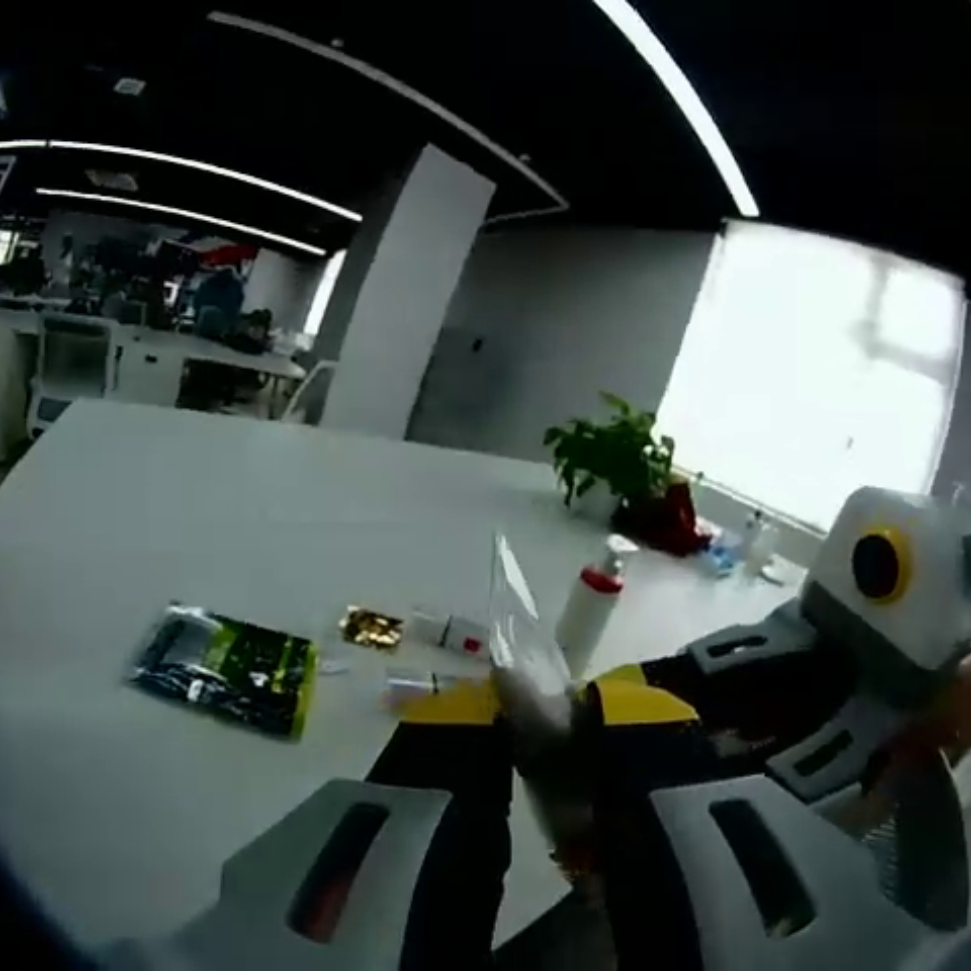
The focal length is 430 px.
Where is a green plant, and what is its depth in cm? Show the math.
Position in the image: (615, 454)
Edge pixels: (556, 470), (654, 436)
Apparent size = √((654 - 556)² + (470 - 436)²) = 104 px
Real size ≈ 29.2 cm
Distance from the camera = focal length · real size / apparent size = 430 · 29.2 / 104 = 120.7 cm
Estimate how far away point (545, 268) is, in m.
3.320
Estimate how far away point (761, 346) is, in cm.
231.9
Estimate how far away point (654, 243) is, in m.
2.749
